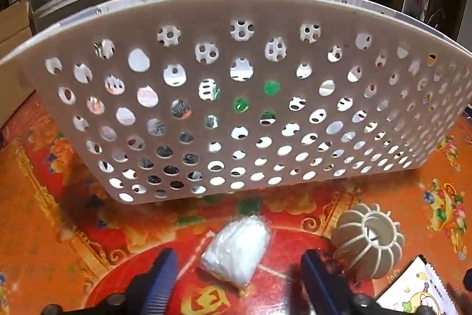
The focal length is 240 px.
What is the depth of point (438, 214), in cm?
15.0
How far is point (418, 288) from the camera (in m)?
0.11
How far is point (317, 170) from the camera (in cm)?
14.0
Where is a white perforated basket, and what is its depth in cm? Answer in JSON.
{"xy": [209, 87], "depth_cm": 8.3}
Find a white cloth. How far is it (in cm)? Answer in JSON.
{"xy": [233, 254], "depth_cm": 11.0}
